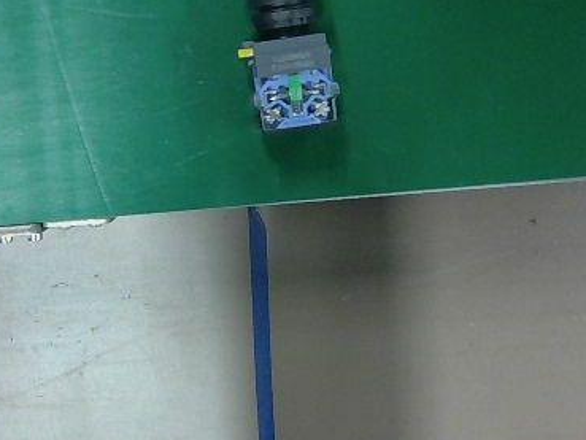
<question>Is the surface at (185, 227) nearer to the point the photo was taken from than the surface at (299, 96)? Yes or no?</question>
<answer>No</answer>
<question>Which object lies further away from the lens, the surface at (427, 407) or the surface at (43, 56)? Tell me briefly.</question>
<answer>the surface at (427, 407)</answer>
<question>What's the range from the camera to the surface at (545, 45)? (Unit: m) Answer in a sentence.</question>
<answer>The camera is 0.362 metres from the surface at (545, 45).</answer>
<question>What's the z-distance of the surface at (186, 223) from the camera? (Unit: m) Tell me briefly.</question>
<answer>Depth: 0.425 metres.</answer>
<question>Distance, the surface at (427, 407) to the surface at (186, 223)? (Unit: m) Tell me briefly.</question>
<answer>Straight line: 0.185 metres.</answer>
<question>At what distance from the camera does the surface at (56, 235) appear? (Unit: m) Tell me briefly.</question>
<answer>Roughly 0.418 metres from the viewpoint.</answer>
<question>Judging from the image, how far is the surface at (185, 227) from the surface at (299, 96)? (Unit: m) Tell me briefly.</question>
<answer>Best guess: 0.131 metres.</answer>
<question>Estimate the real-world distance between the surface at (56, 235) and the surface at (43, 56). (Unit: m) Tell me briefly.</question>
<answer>About 0.120 metres.</answer>
